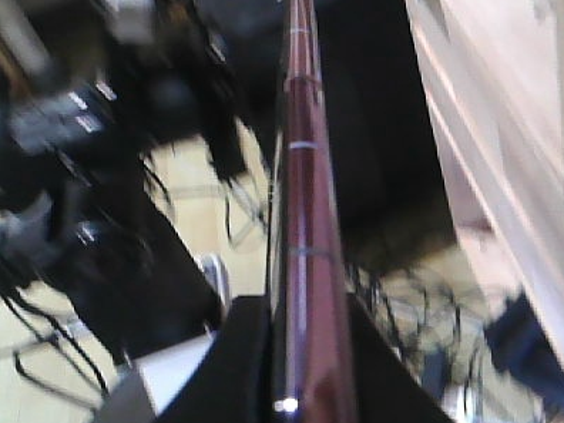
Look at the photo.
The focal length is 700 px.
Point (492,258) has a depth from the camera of 136.0 cm.
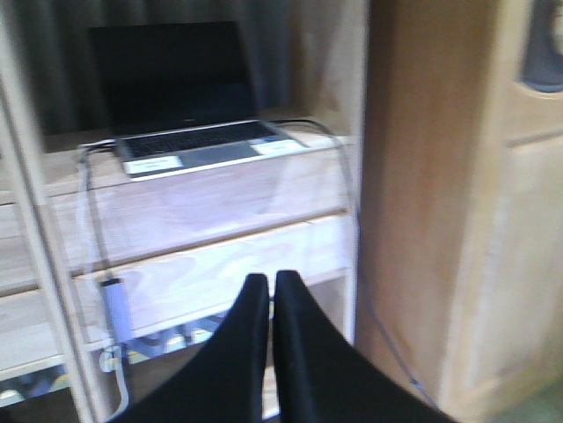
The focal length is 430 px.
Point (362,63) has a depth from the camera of 81.5 cm.
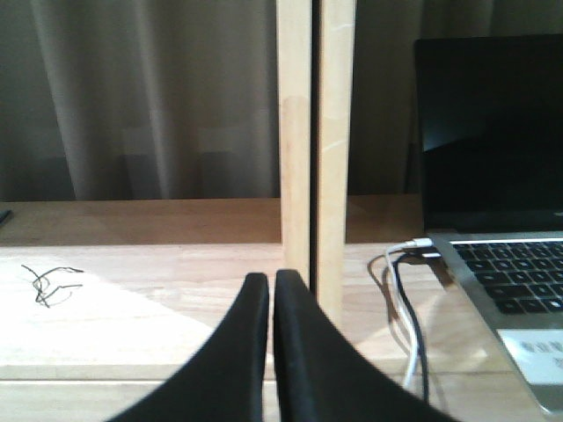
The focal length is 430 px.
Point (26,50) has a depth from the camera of 60.9 cm.
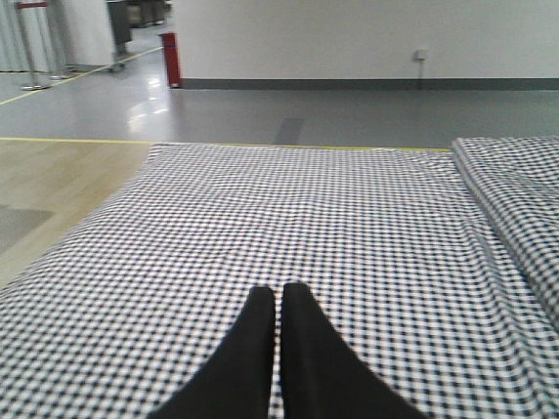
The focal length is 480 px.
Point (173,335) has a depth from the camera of 79.1 cm.
